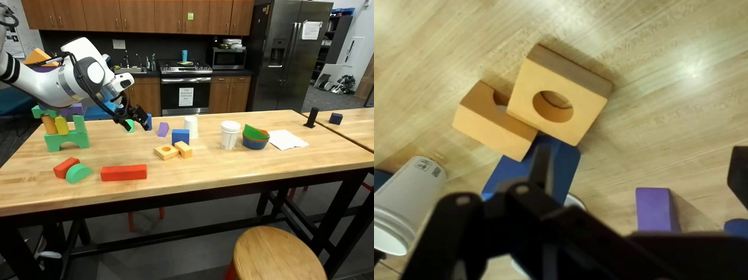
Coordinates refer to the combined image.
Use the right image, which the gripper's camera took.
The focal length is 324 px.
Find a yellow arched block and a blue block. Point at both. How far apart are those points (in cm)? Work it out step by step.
Yellow arched block: pixel (494, 123), depth ~ 29.8 cm
Blue block: pixel (566, 159), depth ~ 32.7 cm
Difference in the image plane ~ 7.4 cm
Depth difference = 32.7 - 29.8 = 2.9 cm
Total distance = sqrt(difference in the image plane**2 + depth difference**2) = sqrt(7.4**2 + 2.9**2) = 7.9 cm
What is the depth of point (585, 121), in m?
0.29
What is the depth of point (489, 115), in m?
0.30
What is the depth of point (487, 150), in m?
0.40
